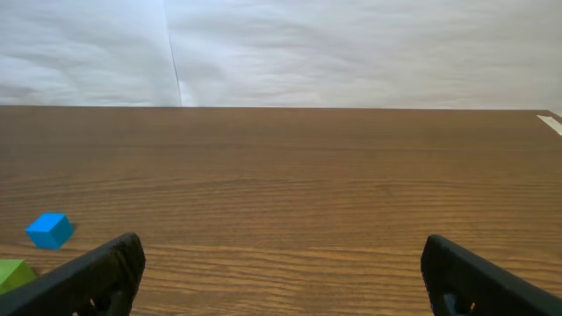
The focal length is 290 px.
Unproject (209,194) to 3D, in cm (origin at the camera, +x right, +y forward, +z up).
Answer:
(-9.5, 38.9, -4.5)

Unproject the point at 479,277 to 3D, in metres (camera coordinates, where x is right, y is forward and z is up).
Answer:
(0.051, 0.073, -0.030)

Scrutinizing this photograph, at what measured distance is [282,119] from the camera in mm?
585

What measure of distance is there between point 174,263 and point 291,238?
0.13 meters

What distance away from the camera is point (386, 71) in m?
0.58

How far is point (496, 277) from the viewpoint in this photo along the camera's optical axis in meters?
0.07

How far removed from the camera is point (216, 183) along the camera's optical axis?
0.41 m

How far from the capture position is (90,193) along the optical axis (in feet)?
1.28

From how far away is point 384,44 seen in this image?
555mm

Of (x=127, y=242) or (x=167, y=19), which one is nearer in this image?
(x=127, y=242)

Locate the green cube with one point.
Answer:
(11, 274)

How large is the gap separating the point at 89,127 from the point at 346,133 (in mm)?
497

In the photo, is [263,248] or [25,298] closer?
[25,298]

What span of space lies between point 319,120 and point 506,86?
400 mm

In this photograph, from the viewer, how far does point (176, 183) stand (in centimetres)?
40.9

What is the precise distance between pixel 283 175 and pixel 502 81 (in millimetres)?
519

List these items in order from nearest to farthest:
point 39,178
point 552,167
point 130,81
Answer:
point 39,178
point 552,167
point 130,81

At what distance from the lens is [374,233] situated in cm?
33.1

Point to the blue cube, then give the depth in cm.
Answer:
(48, 231), 29.9 cm
